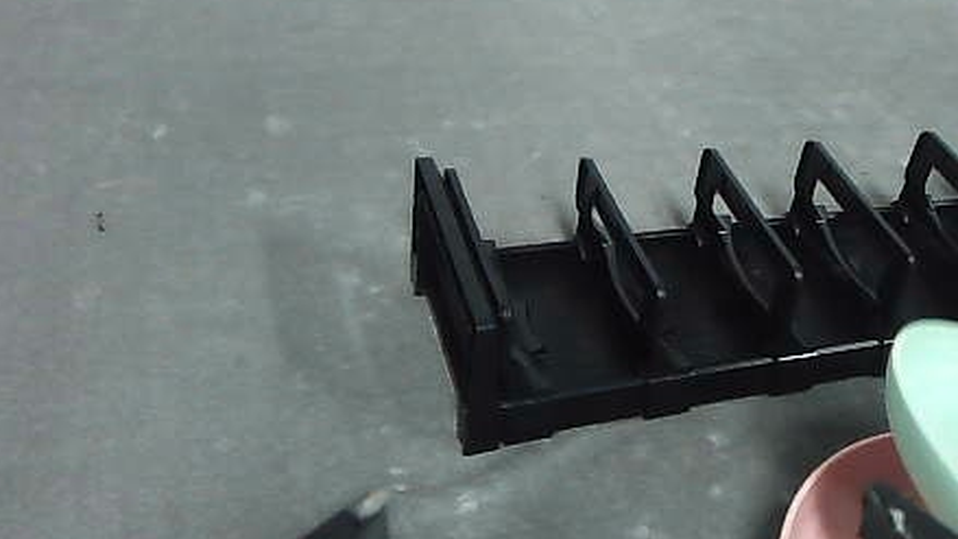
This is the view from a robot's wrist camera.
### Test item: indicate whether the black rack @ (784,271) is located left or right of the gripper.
right

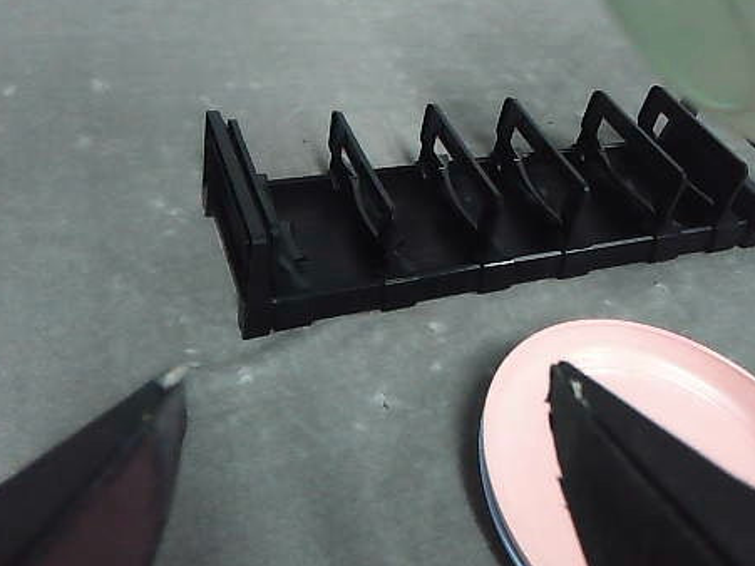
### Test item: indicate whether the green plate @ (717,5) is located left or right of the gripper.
right

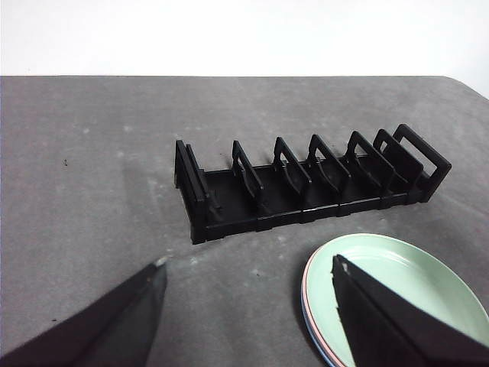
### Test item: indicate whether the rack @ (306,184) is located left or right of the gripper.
right

